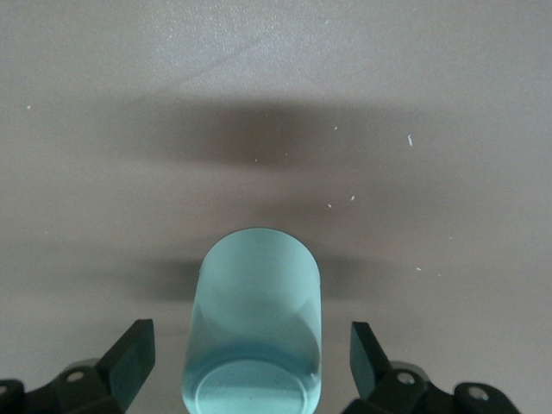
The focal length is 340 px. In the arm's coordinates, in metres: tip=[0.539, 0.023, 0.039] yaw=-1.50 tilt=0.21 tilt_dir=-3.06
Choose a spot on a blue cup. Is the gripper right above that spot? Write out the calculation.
Blue cup: pixel (255, 340)
Spot straight below the gripper: (256, 329)
Gap right in the image ≈ 0.003 m
Gap up in the image ≈ 0.026 m (as if seen from straight overhead; perspective puts the point's pixel below the landing spot)
Image right, in the arm's axes = (cos(yaw), sin(yaw)) = (cos(-1.50), sin(-1.50)) = (0.071, -0.997)
Image up, in the arm's axes = (-sin(yaw), cos(yaw)) = (0.997, 0.071)
Move = gap right × image right + gap up × image up = 0.003 × (0.071, -0.997) + 0.026 × (0.997, 0.071) = (0.026, -0.001) m
New position = tip + move = (0.539, 0.023) + (0.026, -0.001) = (0.565, 0.022) m
Distance to move = √(0.026² + (-0.001)²) = 0.026 m
Lined up (within 0.02 m)? 0.026 ≥ 0.02, so no
